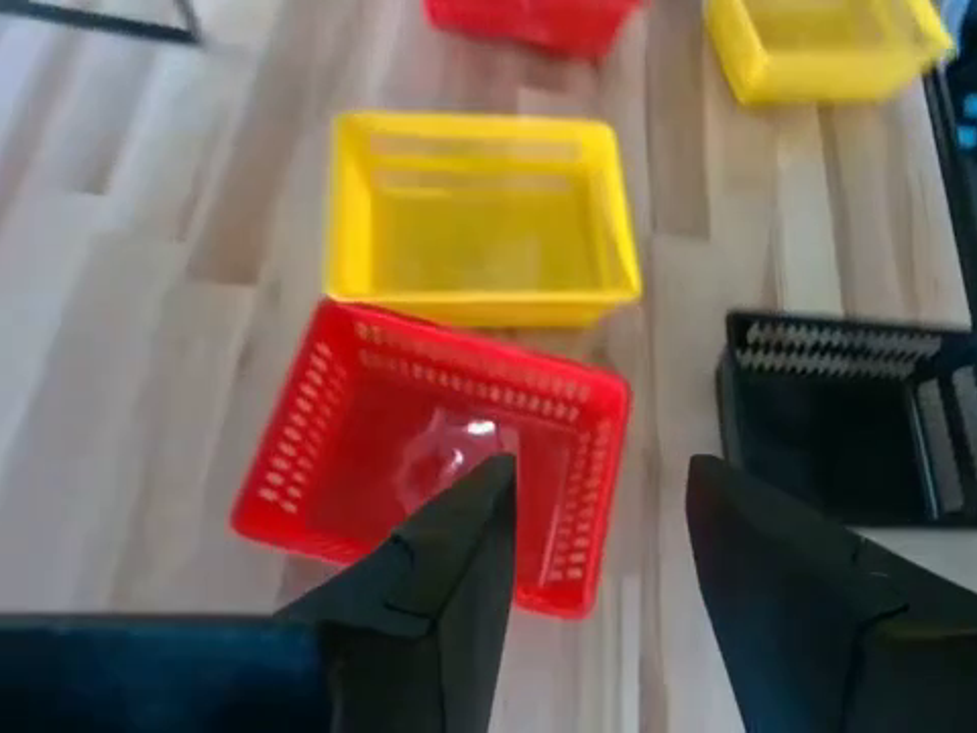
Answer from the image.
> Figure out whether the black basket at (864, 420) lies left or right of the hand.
right
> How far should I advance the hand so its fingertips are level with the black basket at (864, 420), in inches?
10.5
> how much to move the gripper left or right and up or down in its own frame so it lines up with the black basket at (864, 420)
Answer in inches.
6.9 to the right, then 4.2 down
